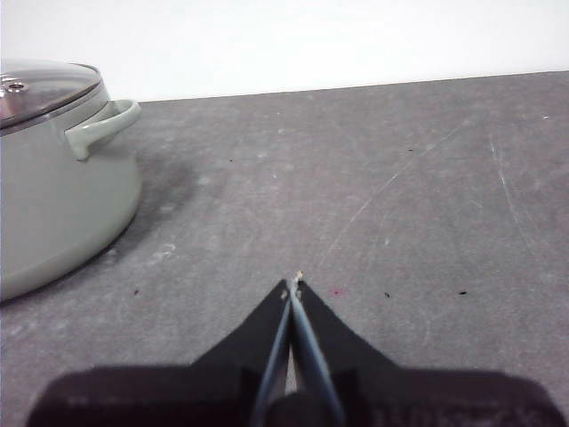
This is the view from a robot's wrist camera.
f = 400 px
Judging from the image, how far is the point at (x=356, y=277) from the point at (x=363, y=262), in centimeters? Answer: 1.9 centimeters
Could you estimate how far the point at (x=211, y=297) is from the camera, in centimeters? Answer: 30.7 centimeters
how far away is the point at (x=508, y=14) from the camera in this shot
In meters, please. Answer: 0.635 meters
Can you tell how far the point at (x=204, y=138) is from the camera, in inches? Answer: 23.2 inches
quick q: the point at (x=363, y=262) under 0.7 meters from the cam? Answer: Yes
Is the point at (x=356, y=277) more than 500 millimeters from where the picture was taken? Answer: No
